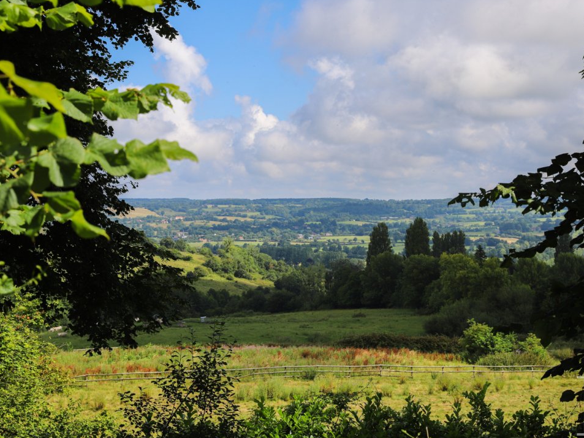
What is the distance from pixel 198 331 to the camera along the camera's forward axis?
159 feet

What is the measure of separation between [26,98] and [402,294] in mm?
74017

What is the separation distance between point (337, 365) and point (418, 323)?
2973 cm

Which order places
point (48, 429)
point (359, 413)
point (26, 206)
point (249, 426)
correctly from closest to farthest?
point (26, 206)
point (249, 426)
point (48, 429)
point (359, 413)

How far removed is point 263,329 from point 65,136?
51.8 m

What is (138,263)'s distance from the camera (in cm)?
922

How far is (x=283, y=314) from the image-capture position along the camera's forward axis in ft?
242

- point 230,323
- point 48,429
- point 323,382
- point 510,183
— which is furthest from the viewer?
point 230,323

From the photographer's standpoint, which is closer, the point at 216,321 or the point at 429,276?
the point at 216,321

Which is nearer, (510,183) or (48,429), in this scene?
(510,183)

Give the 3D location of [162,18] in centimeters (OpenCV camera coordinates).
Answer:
(-231, -357, 878)

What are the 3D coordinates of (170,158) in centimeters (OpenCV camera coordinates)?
(-35, -18, 143)

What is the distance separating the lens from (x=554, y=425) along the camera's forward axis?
718 cm

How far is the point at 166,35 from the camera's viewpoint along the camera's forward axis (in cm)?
921

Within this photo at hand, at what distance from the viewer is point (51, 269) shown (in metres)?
7.50

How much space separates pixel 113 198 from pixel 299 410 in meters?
5.05

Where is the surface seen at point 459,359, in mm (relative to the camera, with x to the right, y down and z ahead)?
(10585, 8912, 30657)

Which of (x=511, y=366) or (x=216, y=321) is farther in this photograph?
(x=511, y=366)

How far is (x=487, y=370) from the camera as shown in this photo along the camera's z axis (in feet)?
80.9

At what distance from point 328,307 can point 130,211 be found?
7155 cm

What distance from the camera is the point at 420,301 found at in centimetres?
6940

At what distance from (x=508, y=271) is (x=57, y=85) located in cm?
6714

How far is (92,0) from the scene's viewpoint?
4.95ft
